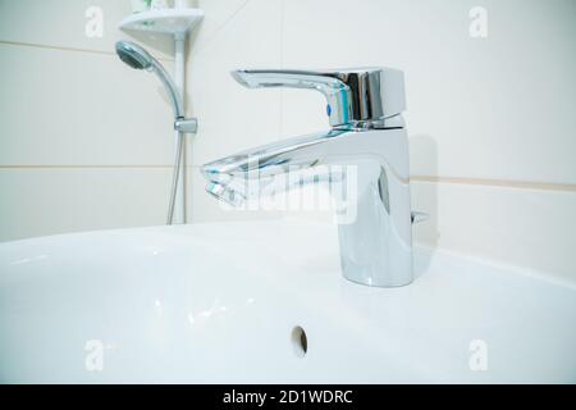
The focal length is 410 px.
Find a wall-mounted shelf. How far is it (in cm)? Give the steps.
Position in the image: (164, 21)
Edge pixels: (120, 23), (202, 17)
Apparent size = √((202 - 120)² + (23 - 17)²) = 82 px
Real size ≈ 19.4 cm
Distance from the camera = focal length × real size / apparent size = 410 × 19.4 / 82 = 97.0 cm
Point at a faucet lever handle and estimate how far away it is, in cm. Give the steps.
Position in the image: (341, 91)
Edge pixels: (232, 73), (405, 101)
Apparent size = √((405 - 232)² + (101 - 73)²) = 175 px
Real size ≈ 13.5 cm
Distance from the camera = focal length × real size / apparent size = 410 × 13.5 / 175 = 31.6 cm
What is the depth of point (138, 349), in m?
0.421
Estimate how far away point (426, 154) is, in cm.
39.7
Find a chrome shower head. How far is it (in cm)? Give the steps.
Position in the image: (150, 64)
Edge pixels: (122, 41), (183, 115)
Apparent size = √((183 - 122)² + (115 - 41)²) = 96 px
Real size ≈ 19.5 cm
Distance from the camera = focal length × real size / apparent size = 410 × 19.5 / 96 = 83.3 cm
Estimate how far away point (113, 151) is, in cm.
104.9
